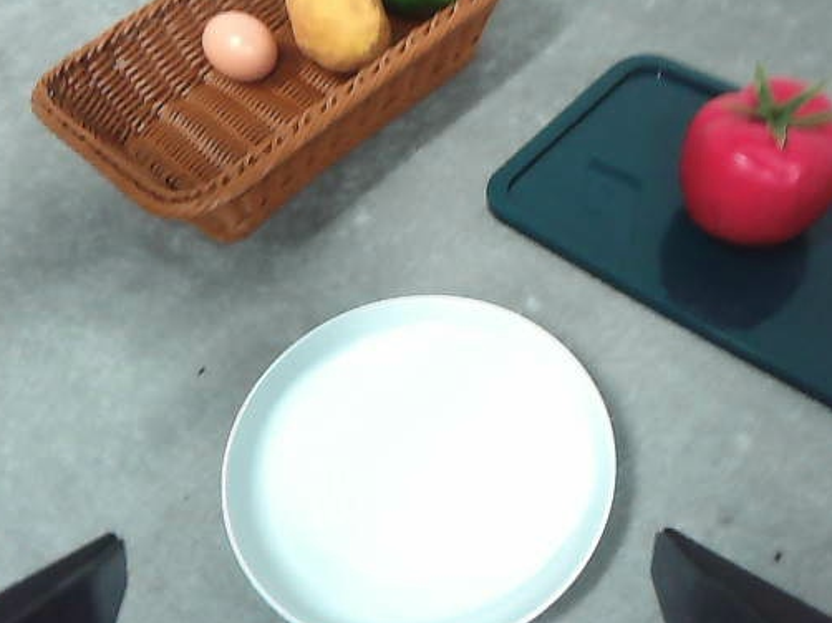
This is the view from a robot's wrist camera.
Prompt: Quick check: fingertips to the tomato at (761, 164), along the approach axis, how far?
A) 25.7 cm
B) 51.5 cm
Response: A)

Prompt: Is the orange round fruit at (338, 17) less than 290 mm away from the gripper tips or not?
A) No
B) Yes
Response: A)

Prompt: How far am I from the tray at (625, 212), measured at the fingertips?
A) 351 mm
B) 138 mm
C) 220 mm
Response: A)

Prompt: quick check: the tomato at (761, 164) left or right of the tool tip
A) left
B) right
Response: B)

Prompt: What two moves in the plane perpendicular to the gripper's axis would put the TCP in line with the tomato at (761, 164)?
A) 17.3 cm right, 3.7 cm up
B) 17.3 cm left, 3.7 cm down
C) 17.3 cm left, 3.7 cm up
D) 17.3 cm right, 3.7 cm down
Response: A)

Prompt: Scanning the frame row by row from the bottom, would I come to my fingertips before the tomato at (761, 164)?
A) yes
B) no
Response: A)

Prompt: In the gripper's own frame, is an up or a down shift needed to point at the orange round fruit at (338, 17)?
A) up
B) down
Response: A)

